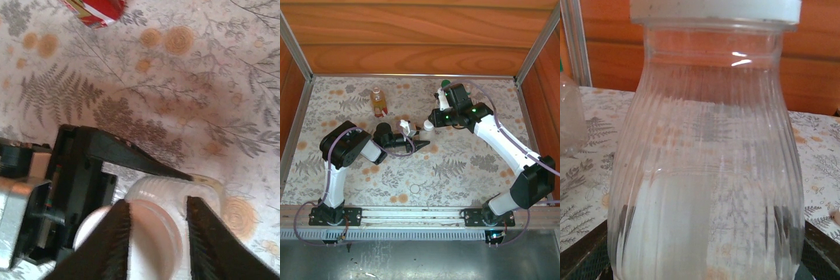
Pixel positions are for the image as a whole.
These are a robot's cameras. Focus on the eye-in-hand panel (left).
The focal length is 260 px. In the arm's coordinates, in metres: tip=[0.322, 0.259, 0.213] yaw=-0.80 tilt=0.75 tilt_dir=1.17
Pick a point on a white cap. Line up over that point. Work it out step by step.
White cap: pixel (155, 228)
Spot straight below the gripper: (222, 189)
Offset right in the picture ≈ -0.005 m
Offset up in the picture ≈ -0.008 m
Picture right, in the arm's axes = (cos(yaw), sin(yaw)) = (cos(-0.80), sin(-0.80)) = (0.697, -0.717)
Picture up, in the arm's axes = (-sin(yaw), cos(yaw)) = (0.717, 0.697)
Move = offset right · picture right + offset up · picture up = -0.005 · (0.697, -0.717) + (-0.008) · (0.717, 0.697) = (-0.009, -0.002) m
Goal = tip + move = (0.322, 0.259) + (-0.009, -0.002) = (0.313, 0.257) m
Length of the move = √((-0.009)² + (-0.002)²) = 0.009 m
Lined up already (within 0.02 m)? 0.009 < 0.02, so yes
